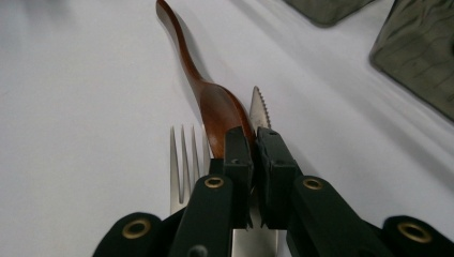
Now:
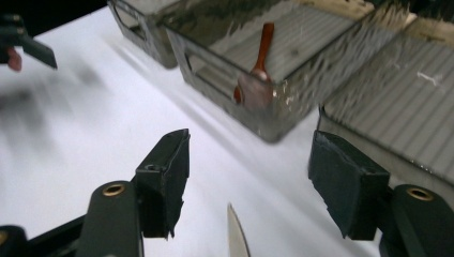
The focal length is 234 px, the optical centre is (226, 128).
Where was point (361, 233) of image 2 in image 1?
on the gripper
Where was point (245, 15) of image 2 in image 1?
out of view
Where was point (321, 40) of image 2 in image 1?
out of view
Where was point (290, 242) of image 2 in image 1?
[329, 135]
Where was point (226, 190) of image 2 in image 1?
[255, 71]
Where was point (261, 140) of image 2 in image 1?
[310, 23]
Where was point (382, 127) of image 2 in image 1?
out of view
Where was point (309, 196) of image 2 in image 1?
[366, 89]
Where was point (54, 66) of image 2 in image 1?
out of view
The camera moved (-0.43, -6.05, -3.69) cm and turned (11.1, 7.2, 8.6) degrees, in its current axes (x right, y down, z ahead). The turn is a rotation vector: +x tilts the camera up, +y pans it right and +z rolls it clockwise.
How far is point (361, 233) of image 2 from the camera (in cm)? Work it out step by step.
Same point in image 1: it moves with the camera, so can't triangulate
Estimated depth ≈ 7.3 cm
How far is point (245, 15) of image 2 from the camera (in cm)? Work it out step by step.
Same point in image 1: out of view, so can't triangulate
Estimated depth ≈ 32.2 cm
